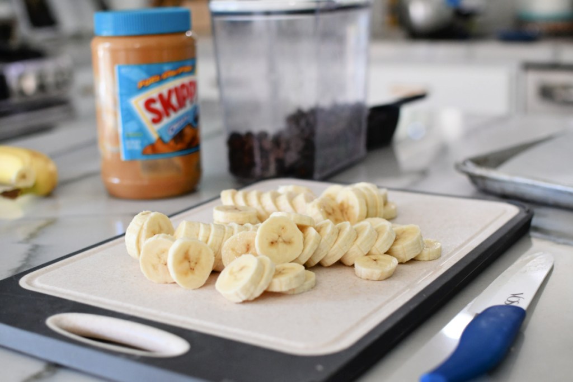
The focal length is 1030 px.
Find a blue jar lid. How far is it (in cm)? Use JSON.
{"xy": [141, 22], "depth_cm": 87.7}
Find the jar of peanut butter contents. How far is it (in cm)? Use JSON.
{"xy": [146, 102], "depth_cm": 89.4}
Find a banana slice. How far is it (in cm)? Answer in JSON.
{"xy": [190, 263], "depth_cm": 70.3}
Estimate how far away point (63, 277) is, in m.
0.73
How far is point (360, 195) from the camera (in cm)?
81.9
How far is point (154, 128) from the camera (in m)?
0.90
